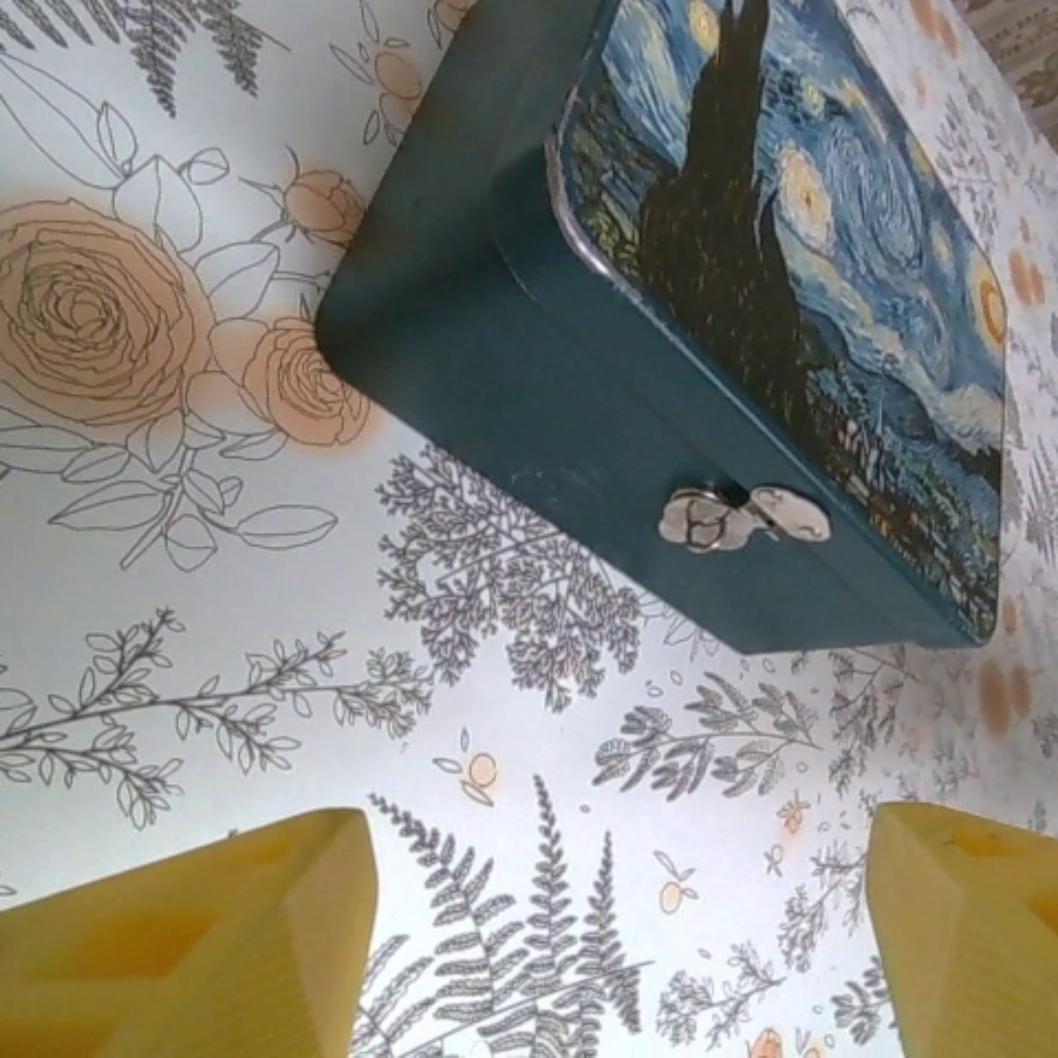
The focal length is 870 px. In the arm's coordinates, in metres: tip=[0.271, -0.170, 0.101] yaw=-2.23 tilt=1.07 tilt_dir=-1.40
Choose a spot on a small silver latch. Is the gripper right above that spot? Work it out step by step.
Small silver latch: at (743, 516)
Going straight down, the gripper lands at: (206, 807)
Gap right in the picture ≈ 0.084 m
Gap up in the picture ≈ 0.060 m
Picture right, in the arm's axes = (cos(yaw), sin(yaw)) = (cos(-2.23), sin(-2.23)) = (-0.612, -0.790)
Picture up, in the arm's axes = (-sin(yaw), cos(yaw)) = (0.790, -0.612)
Move = gap right × picture right + gap up × picture up = 0.084 × (-0.612, -0.790) + 0.060 × (0.790, -0.612) = (-0.004, -0.103) m
Target = tip + move = (0.271, -0.170) + (-0.004, -0.103) = (0.267, -0.273) m
Distance to move = √((-0.004)² + (-0.103)²) = 0.103 m
Lined up (within 0.02 m)? 0.103 ≥ 0.02, so no
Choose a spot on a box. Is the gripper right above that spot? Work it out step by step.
Box: at (532, 353)
Going straight down, the gripper lands at: (206, 807)
Gap right in the picture ≈ 0.026 m
Gap up in the picture ≈ 0.079 m
Picture right, in the arm's axes = (cos(yaw), sin(yaw)) = (cos(-2.23), sin(-2.23)) = (-0.612, -0.790)
Picture up, in the arm's axes = (-sin(yaw), cos(yaw)) = (0.790, -0.612)
Move = gap right × picture right + gap up × picture up = 0.026 × (-0.612, -0.790) + 0.079 × (0.790, -0.612) = (0.046, -0.069) m
Target = tip + move = (0.271, -0.170) + (0.046, -0.069) = (0.317, -0.239) m
Distance to move = √(0.046² + (-0.069)²) = 0.083 m
Lined up (within 0.02 m)? 0.083 ≥ 0.02, so no
